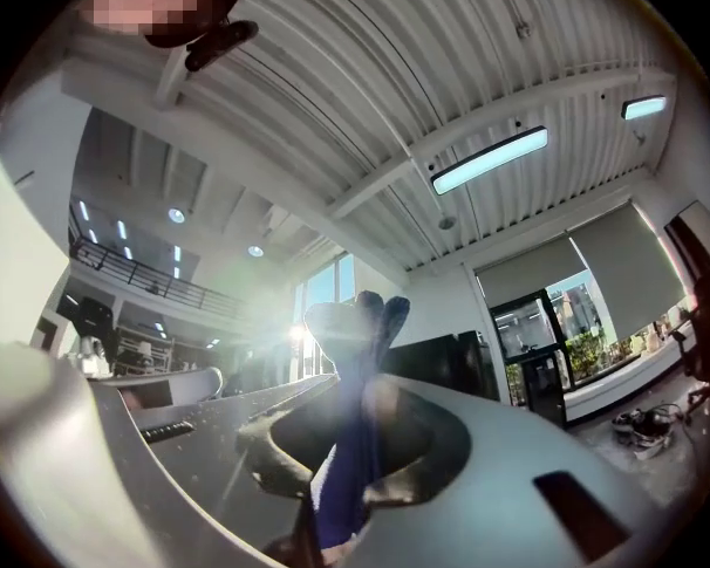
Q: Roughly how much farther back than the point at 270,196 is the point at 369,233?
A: Approximately 2.9 ft.
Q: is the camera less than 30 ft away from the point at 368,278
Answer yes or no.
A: Yes.
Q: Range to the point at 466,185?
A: Approximately 5.6 ft.
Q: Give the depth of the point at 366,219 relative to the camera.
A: Approximately 7.1 ft.
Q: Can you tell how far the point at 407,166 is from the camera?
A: Approximately 4.4 ft.
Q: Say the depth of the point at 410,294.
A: Approximately 10.5 ft.
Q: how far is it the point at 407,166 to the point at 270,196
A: Approximately 4.1 ft.
